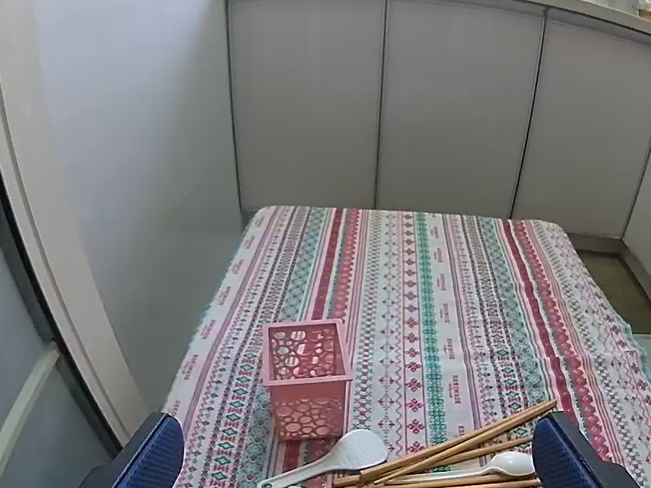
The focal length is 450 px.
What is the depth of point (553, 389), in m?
0.502
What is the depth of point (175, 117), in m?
0.791
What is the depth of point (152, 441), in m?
0.095
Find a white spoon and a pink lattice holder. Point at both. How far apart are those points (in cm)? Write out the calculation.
White spoon: at (359, 450), depth ≈ 43.0 cm
Pink lattice holder: at (299, 403), depth ≈ 40.1 cm
Difference in the image plane ≈ 7.8 cm
Depth difference = 43.0 - 40.1 = 2.9 cm
Distance = √(difference in the image plane² + depth difference²) = √(7.8² + 2.9²) = 8.3 cm
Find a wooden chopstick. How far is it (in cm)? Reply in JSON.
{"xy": [506, 423], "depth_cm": 45.6}
